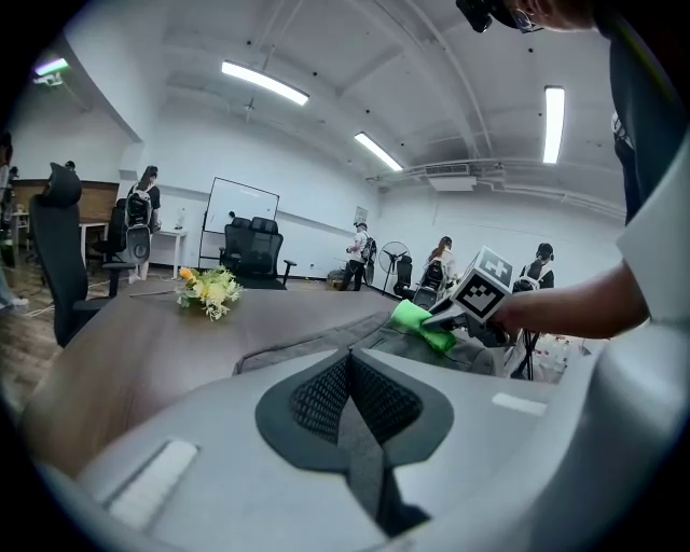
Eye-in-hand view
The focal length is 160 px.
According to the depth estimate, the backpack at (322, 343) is 0.29m from the camera.
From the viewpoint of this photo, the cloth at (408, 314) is 0.34m away.
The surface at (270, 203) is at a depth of 2.72m.
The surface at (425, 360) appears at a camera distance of 0.28m.
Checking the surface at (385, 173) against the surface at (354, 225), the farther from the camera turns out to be the surface at (354, 225).
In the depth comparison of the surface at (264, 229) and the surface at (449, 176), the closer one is the surface at (264, 229).
